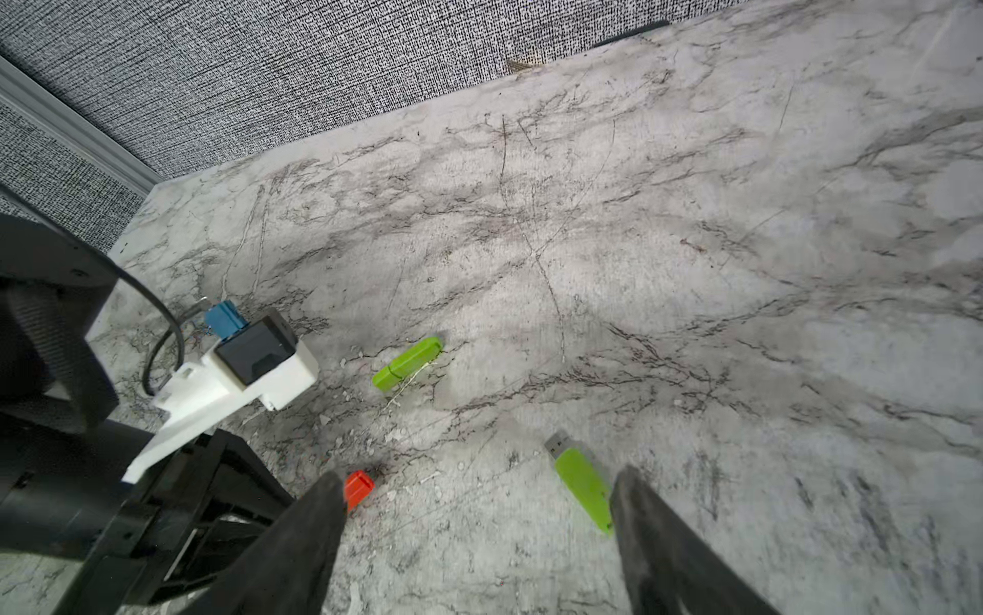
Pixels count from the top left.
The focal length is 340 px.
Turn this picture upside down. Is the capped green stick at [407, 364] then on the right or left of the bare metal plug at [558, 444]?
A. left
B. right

B. right

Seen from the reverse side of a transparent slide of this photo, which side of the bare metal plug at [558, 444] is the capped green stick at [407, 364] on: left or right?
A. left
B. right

B. right

